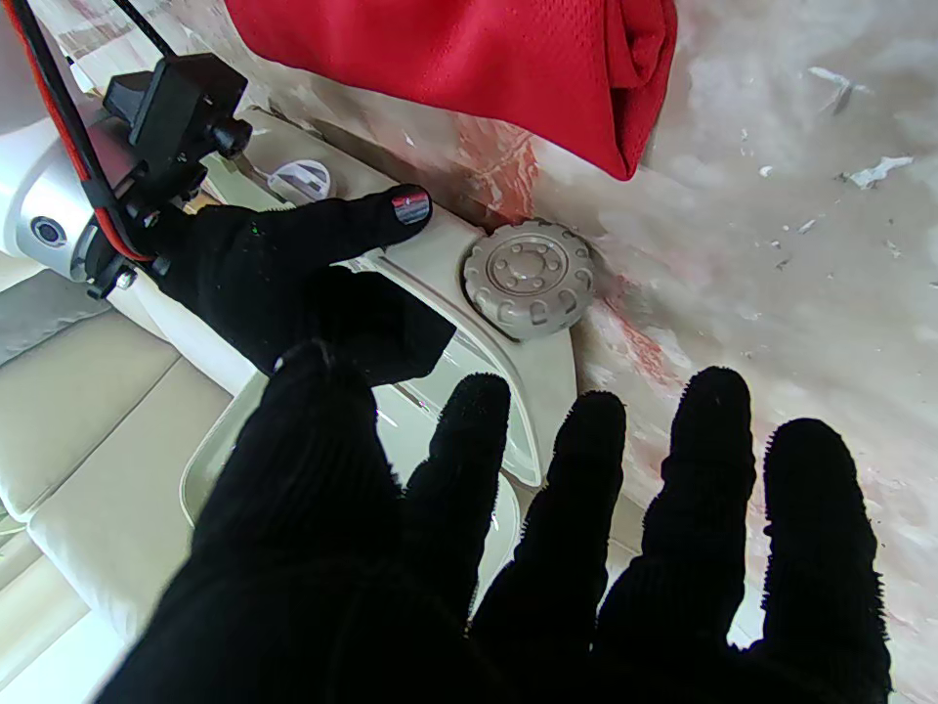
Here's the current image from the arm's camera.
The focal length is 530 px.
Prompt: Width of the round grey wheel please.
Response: Around 0.054 metres

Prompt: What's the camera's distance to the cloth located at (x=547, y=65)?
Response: Around 0.144 metres

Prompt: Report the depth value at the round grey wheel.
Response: Around 0.225 metres

